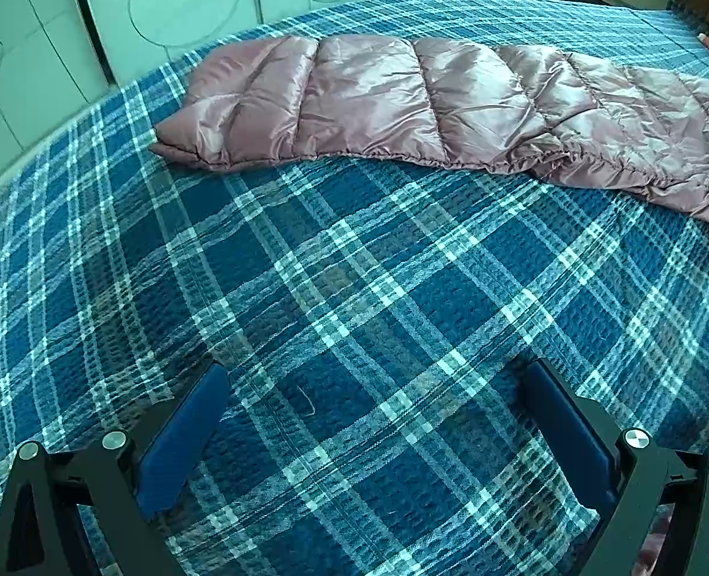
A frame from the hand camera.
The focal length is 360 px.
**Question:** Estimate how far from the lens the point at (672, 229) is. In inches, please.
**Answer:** About 6.0in

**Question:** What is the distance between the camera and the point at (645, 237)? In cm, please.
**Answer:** About 15.0cm

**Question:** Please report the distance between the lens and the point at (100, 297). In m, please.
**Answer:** About 0.149m

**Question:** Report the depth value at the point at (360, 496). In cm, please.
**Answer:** About 10.7cm

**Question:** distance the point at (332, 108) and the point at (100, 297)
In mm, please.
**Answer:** About 153mm

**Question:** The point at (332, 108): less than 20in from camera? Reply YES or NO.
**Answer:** YES

